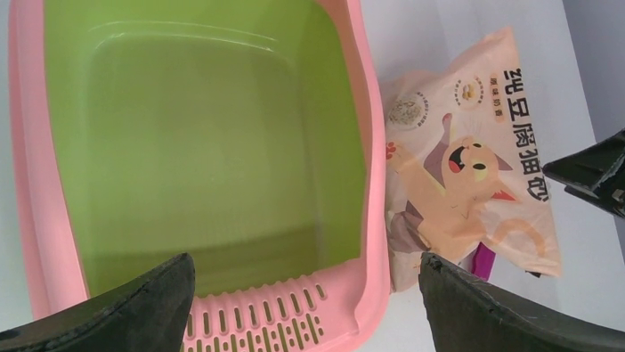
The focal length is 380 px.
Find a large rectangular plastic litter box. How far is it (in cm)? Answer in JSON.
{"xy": [198, 122], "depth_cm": 40.0}
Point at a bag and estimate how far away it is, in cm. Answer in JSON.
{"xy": [466, 184], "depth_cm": 41.7}
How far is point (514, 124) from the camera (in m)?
0.425
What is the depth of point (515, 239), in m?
0.400
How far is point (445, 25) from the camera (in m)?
0.563
